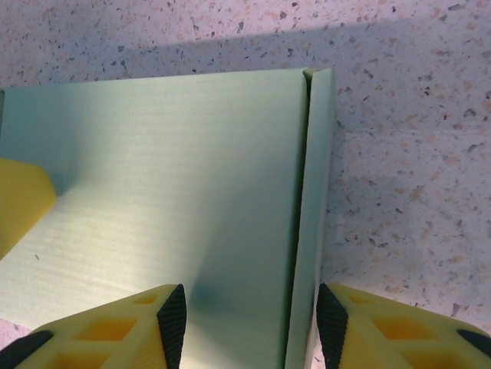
(1) If we only count the gripper's forward direction, how far is the paper box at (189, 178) from the fingertips? Tell me briefly.
Solution: About 2.3 cm.
(2) sideways and vertical correction to aim the gripper at the paper box? Answer in a sentence.
Solution: The offset is 2.0 cm left and 3.1 cm up.
